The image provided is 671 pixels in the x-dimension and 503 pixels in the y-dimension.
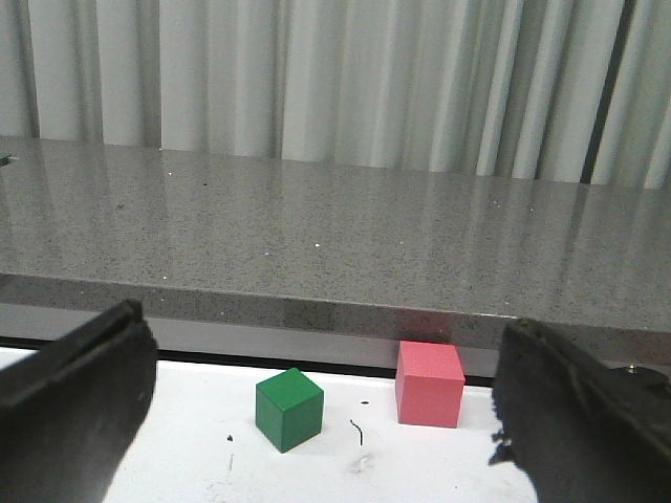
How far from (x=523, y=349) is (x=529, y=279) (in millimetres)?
609

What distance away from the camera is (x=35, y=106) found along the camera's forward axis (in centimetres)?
120.6

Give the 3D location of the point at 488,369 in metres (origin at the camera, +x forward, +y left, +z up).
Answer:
(0.591, -0.174, -0.162)

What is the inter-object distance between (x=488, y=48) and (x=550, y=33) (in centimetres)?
12.5

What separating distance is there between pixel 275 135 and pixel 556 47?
63.9 cm

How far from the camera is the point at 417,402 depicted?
517 mm

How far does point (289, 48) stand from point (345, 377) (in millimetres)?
786

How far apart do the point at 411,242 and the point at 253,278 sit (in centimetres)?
25.4

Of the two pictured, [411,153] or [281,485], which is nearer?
[281,485]

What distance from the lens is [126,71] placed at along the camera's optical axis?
1140 millimetres

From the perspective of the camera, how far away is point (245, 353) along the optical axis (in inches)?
23.73

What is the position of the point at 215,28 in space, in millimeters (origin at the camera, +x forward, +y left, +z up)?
(1110, 259, 428)

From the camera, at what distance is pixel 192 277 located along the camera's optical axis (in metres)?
0.59

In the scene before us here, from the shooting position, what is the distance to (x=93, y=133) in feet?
4.01

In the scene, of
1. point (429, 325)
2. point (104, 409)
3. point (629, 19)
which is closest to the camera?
point (104, 409)

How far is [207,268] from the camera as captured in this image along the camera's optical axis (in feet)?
2.03

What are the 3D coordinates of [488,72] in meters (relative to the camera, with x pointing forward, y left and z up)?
(1.121, -0.329, 0.337)

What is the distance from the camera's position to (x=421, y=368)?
1.702 feet

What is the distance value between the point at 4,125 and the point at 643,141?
1.45 m

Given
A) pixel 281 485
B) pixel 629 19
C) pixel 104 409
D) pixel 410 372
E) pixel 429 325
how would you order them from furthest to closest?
pixel 629 19, pixel 429 325, pixel 410 372, pixel 281 485, pixel 104 409

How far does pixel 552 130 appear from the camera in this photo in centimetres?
116.9

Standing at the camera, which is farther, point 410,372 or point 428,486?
point 410,372

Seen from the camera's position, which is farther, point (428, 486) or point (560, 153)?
point (560, 153)
